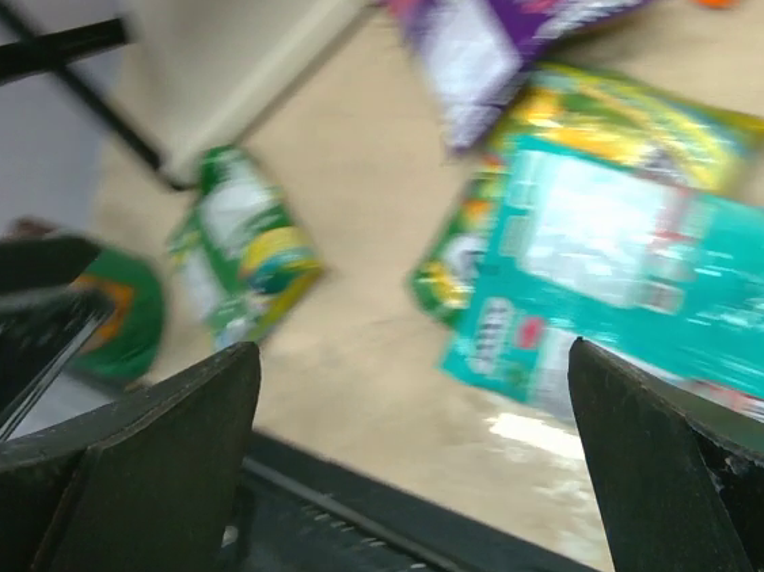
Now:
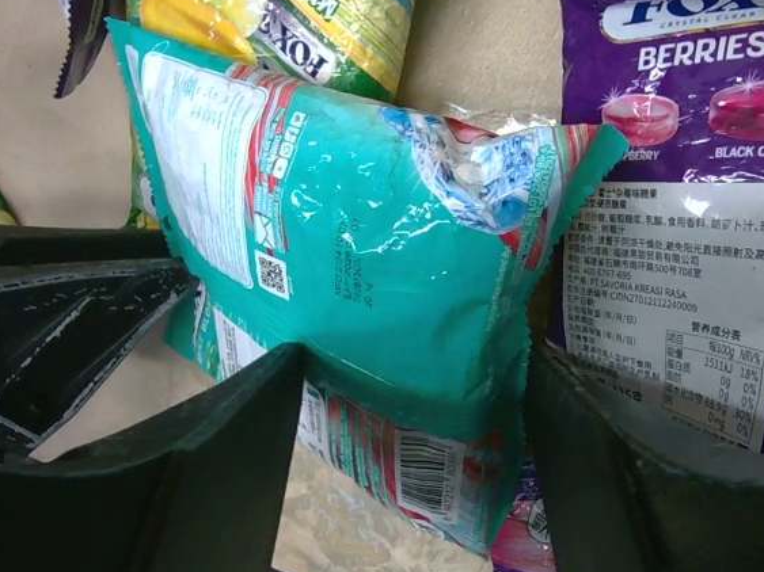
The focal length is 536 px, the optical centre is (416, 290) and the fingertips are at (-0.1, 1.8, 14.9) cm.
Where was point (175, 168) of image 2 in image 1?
[561, 227]
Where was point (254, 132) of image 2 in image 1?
[668, 210]
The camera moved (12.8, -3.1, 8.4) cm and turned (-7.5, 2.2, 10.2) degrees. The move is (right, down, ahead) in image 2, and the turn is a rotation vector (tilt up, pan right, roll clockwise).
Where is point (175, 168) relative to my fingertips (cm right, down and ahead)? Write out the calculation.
Same point in image 1: (561, 227)
Lens distortion: small
With the camera's turn undone = (561, 227) rotated by (7.5, -2.2, -10.2) degrees = (523, 132)
Shift in x = 523 − 175 = 348 px
Pixels from centre = 523 − 416 = 107 px
Depth = (focal length × move right − pixels from centre × move ahead) / shift = (536 × 12.8 − 107 × 8.4) / 348 = (6860.8 − 898.8) / 348 = 5962 / 348 = 17.1 cm
Right of the camera = (x − centre x) × depth / focal length = (175 − 416) × 17.1 / 536 = -7.7 cm
Down from the camera = (y − centre y) × depth / focal length = (168 − 290) × 17.1 / 536 = -3.9 cm
Offset = (right, down, depth) − fingertips = (-7.7, -3.9, 17.1) − (-0.1, 1.8, 14.9) = (-7.6, -5.7, 2.2) cm
Would closing now pinch that exact spot? no
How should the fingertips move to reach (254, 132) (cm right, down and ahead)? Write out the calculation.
Same point in image 1: (668, 210)
Lens distortion: small
With the camera's turn undone = (668, 210) rotated by (7.5, -2.2, -10.2) degrees = (627, 96)
Shift in x = 627 − 254 = 373 px
Pixels from centre = 627 − 416 = 211 px
Depth = (focal length × move right − pixels from centre × move ahead) / shift = (536 × 12.8 − 211 × 8.4) / 373 = (6860.8 − 1772.4) / 373 = 5088.4 / 373 = 13.6 cm
Right of the camera = (x − centre x) × depth / focal length = (254 − 416) × 13.6 / 536 = -4.1 cm
Down from the camera = (y − centre y) × depth / focal length = (132 − 290) × 13.6 / 536 = -4.0 cm
Offset = (right, down, depth) − fingertips = (-4.1, -4.0, 13.6) − (-0.1, 1.8, 14.9) = (-4.0, -5.8, -1.3) cm
Would closing now pinch that exact spot? no
